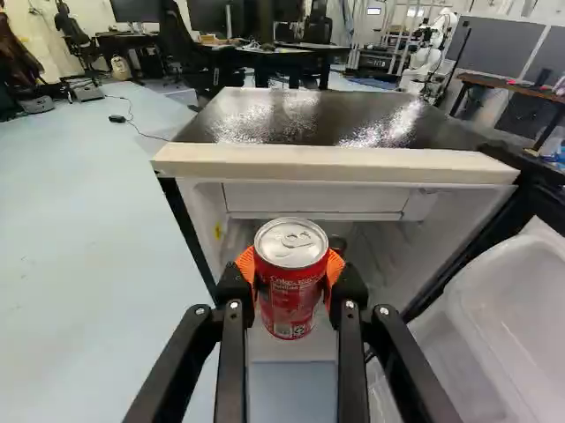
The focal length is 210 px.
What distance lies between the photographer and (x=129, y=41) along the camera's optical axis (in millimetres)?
3572

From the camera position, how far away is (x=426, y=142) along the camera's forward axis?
30.0cm

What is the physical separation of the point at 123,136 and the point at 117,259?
1.814 m

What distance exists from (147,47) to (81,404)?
5295 mm

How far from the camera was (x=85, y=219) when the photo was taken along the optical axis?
4.124 feet

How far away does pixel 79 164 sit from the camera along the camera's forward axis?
5.743 ft

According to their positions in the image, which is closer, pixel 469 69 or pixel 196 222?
pixel 196 222

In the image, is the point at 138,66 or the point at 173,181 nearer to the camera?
the point at 173,181

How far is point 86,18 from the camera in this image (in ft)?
11.787

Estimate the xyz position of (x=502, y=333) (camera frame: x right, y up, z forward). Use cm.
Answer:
(27.5, -14.7, 26.4)

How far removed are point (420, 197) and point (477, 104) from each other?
10.416 feet

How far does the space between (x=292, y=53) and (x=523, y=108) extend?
2.527m

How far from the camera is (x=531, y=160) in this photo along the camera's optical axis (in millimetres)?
240

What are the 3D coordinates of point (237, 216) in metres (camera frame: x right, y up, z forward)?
(-0.104, 0.008, 0.405)

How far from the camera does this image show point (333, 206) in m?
0.391

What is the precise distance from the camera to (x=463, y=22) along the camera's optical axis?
6.621 feet

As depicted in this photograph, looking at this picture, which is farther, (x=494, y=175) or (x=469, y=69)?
(x=469, y=69)

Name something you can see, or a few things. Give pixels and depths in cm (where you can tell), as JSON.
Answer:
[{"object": "red drink can", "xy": [290, 295]}, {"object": "open fridge", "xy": [340, 162], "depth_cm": 23.7}]
